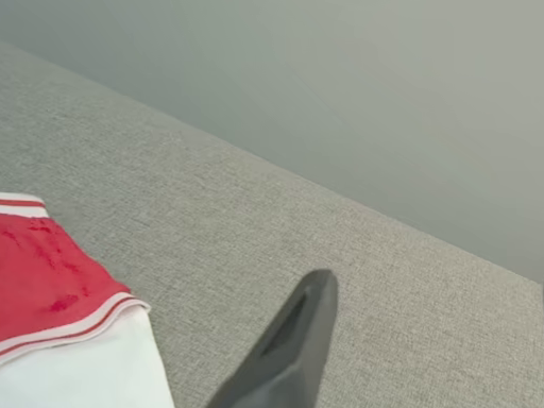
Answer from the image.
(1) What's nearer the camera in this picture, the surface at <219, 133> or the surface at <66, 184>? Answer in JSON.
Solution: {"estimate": "surface at <66, 184>"}
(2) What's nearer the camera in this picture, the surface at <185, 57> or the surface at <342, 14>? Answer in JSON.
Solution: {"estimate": "surface at <342, 14>"}
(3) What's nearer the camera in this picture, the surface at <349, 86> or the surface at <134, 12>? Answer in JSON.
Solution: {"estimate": "surface at <349, 86>"}
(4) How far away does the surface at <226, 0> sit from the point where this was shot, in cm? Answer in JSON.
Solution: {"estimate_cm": 58.7}
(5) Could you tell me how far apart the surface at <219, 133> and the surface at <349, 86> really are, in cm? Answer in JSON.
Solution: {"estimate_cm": 20.2}
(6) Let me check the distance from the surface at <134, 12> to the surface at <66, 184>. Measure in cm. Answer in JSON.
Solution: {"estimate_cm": 37.7}
